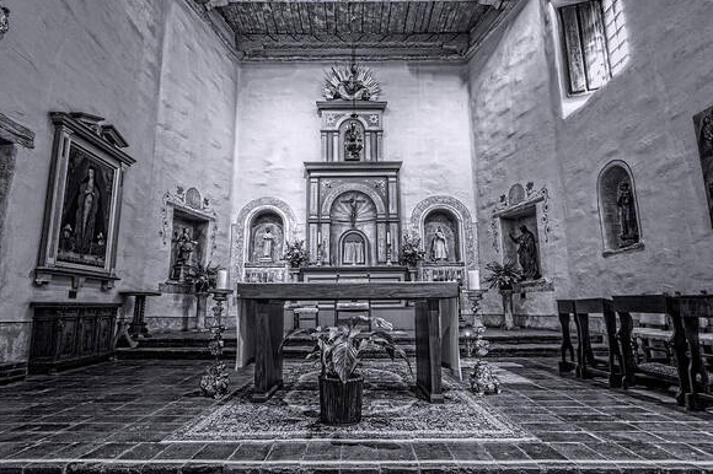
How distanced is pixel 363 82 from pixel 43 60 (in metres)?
7.45

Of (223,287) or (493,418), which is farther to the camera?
(223,287)

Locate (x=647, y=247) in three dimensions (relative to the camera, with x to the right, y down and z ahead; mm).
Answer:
(4189, 151, 5669)

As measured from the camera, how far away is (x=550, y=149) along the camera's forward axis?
7791mm

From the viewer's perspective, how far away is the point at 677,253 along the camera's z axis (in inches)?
205

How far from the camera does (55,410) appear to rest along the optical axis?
10.0ft

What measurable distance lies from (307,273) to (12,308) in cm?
522

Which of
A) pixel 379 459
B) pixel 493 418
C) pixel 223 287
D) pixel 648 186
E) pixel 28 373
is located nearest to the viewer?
pixel 379 459

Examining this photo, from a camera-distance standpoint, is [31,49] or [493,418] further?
[31,49]

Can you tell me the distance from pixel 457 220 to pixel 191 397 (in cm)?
796

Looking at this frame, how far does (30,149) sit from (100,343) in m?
2.71

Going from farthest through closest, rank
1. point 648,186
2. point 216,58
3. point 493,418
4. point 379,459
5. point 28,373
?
point 216,58 > point 648,186 > point 28,373 > point 493,418 > point 379,459

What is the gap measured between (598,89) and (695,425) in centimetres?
594

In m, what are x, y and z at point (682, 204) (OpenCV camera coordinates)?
(4.25, -0.42, 5.13)

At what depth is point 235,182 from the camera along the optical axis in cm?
1018

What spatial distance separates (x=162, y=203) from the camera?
7.76 metres

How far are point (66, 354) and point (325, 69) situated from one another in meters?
9.05

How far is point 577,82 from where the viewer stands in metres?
7.32

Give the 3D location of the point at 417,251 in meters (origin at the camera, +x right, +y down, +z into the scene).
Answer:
(1.44, 0.33, 9.28)

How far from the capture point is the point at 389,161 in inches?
401

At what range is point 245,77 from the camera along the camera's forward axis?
10832 millimetres

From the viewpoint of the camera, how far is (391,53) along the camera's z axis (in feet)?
36.2

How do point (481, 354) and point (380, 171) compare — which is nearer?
point (481, 354)
